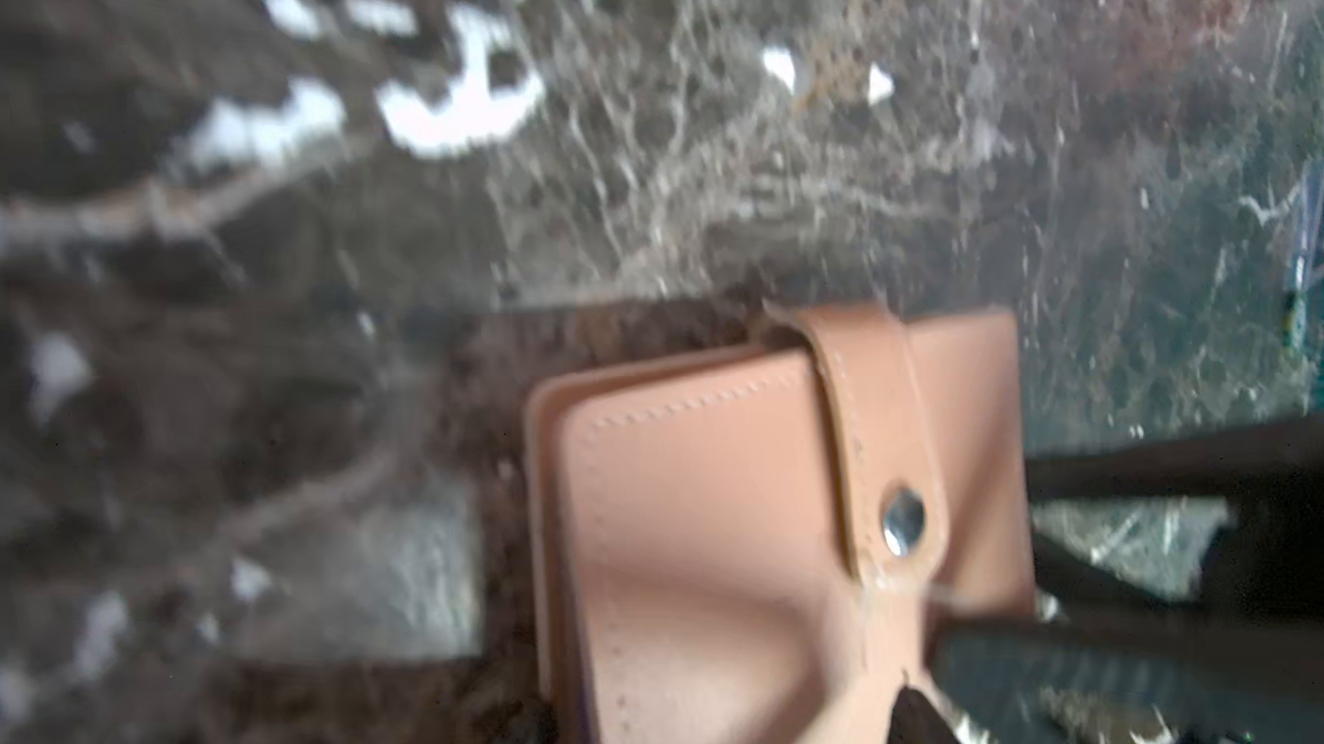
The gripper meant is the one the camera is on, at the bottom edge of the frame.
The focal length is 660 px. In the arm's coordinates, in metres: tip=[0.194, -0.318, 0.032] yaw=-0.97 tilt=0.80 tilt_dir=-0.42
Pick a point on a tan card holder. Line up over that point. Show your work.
Tan card holder: at (776, 501)
Spot straight below the gripper: (647, 675)
Offset right in the picture ≈ 0.004 m
Offset up in the picture ≈ 0.032 m
Picture right, in the arm's axes = (cos(yaw), sin(yaw)) = (cos(-0.97), sin(-0.97)) = (0.565, -0.825)
Picture up, in the arm's axes = (-sin(yaw), cos(yaw)) = (0.825, 0.565)
Move = offset right * picture right + offset up * picture up = 0.004 * (0.565, -0.825) + 0.032 * (0.825, 0.565) = (0.029, 0.015) m
Goal = tip + move = (0.194, -0.318) + (0.029, 0.015) = (0.223, -0.303) m
Length of the move = sqrt(0.029^2 + 0.015^2) = 0.033 m
Already lined up (within 0.02 m)? 0.033 >= 0.02, so no
